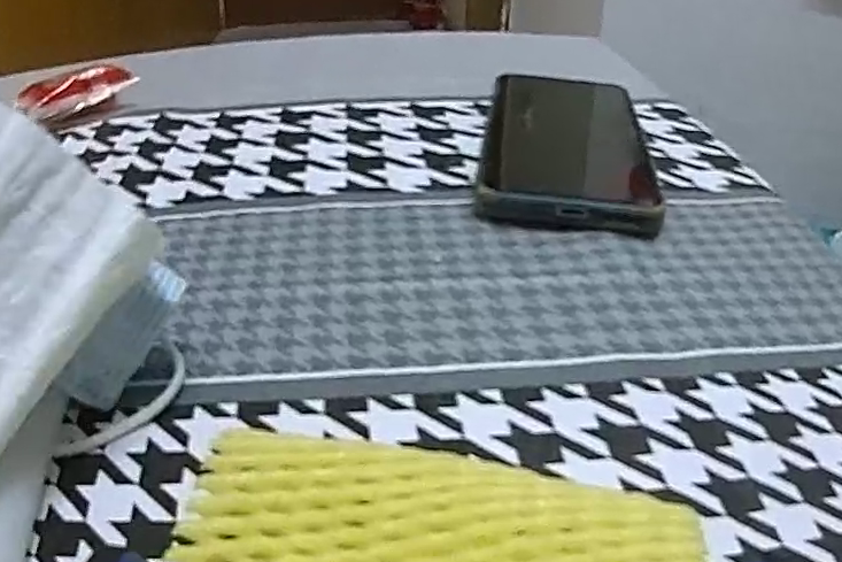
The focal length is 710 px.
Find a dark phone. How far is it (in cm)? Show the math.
Pixel: (568, 155)
Opposite edges: (482, 146), (652, 163)
Size in pixels = √((652 - 482)² + (163 - 146)²) = 171 px
True size ≈ 7.7 cm
Distance = focal length × true size / size in pixels = 710 × 7.7 / 171 = 32.0 cm
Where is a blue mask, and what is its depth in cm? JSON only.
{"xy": [125, 351], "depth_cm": 18.4}
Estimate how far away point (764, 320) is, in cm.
23.1
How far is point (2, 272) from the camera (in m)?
0.153
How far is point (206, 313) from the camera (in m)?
0.225
